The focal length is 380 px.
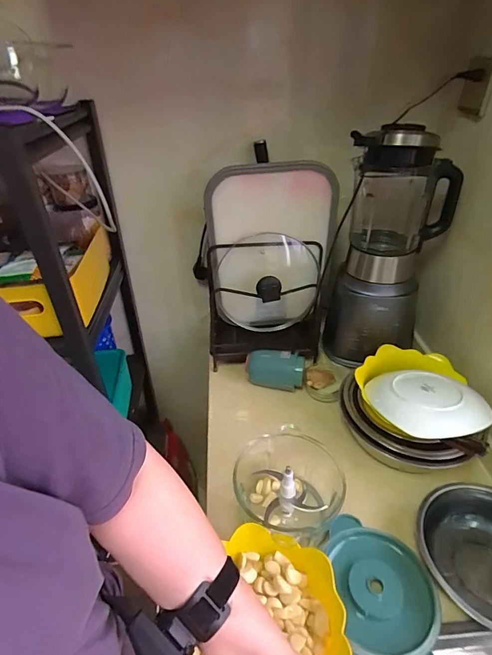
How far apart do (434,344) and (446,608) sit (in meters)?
0.52

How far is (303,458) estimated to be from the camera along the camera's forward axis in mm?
753

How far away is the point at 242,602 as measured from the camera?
1.141ft

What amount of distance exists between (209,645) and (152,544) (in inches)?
4.04

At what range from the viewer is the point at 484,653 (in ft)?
1.70

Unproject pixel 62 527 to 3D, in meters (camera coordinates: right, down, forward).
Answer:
(-0.127, 0.139, 0.264)

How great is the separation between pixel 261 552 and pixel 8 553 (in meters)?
0.41

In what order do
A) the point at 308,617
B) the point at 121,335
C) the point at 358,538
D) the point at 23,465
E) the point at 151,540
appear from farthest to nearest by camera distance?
1. the point at 121,335
2. the point at 358,538
3. the point at 308,617
4. the point at 151,540
5. the point at 23,465

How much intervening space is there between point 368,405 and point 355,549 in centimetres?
23.6

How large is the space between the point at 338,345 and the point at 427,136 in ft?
1.53

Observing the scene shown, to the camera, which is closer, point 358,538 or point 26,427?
point 26,427

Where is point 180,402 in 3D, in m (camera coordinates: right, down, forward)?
(-0.197, 0.228, 1.157)

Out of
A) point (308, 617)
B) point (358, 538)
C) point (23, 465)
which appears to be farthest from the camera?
point (358, 538)

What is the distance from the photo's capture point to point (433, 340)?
0.89m

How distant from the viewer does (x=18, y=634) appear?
0.22 meters

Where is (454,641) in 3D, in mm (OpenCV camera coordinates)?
(286, 433, 525)

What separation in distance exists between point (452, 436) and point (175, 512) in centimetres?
46.8

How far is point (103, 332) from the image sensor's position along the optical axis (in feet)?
3.27

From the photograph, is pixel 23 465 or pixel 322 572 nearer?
pixel 23 465

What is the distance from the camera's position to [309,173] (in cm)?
72.8

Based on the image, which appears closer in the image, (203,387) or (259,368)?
(259,368)

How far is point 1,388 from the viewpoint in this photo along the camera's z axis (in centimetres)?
22.4

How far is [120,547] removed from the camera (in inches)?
13.14
